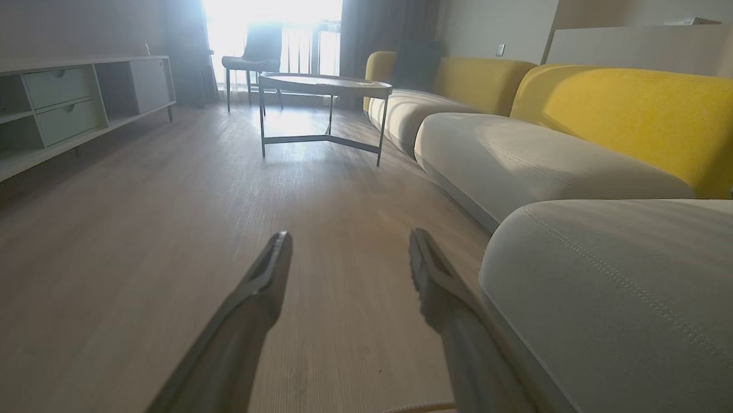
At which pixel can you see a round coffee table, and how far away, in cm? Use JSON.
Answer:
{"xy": [322, 86], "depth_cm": 145.6}

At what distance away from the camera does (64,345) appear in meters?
0.62

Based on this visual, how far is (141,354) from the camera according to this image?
62.5cm

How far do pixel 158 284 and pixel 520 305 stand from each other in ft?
3.04

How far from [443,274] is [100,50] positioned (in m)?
2.76

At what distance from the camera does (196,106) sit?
289.3 cm

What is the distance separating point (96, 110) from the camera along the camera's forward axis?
1.39 meters

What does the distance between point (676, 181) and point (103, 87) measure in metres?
2.65

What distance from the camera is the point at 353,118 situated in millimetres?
2825

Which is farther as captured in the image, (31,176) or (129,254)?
(31,176)

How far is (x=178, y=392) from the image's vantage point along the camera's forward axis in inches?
2.17

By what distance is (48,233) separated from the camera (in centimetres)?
94.7

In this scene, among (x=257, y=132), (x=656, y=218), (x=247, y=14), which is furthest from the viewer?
(x=247, y=14)

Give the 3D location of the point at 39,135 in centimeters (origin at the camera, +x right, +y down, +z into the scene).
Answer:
(-130.1, -27.9, 107.8)

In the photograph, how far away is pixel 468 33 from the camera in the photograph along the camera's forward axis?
9.251ft

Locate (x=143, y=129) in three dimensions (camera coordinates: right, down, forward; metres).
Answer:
(-1.628, -0.560, 2.073)

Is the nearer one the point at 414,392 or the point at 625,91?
the point at 414,392

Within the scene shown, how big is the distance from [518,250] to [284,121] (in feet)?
7.62
